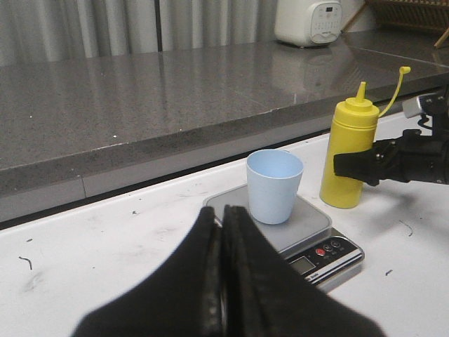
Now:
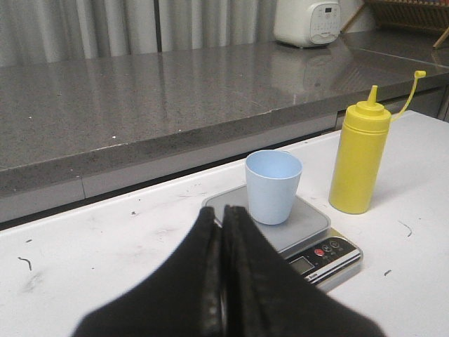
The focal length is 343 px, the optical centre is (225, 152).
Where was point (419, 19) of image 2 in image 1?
[419, 18]
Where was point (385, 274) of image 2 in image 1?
[386, 273]
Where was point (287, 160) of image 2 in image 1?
[288, 159]
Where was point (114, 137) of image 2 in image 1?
[114, 136]
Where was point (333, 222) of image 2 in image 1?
[334, 221]
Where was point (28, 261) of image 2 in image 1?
[28, 261]
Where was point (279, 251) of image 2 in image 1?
[279, 251]
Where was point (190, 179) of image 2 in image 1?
[191, 178]
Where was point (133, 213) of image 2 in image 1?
[134, 212]
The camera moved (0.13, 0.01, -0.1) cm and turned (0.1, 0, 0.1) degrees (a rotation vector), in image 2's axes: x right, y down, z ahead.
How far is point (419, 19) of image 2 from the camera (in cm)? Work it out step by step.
In image 1: (419, 18)
Lens distortion: small
Corrected for the turn = (419, 18) rotated by (-0.1, 0, -0.1) degrees = (419, 18)
Shift in y = 18 - 19 = -1 px, too small to triangulate
Depth ≈ 150.8 cm
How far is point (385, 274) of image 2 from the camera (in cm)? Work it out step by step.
In image 1: (386, 273)
Lens distortion: small
Corrected for the turn = (386, 273) rotated by (-0.1, 0, -0.1) degrees = (386, 273)
Shift in x = 386 - 385 = 1 px, too small to triangulate
Depth ≈ 45.0 cm
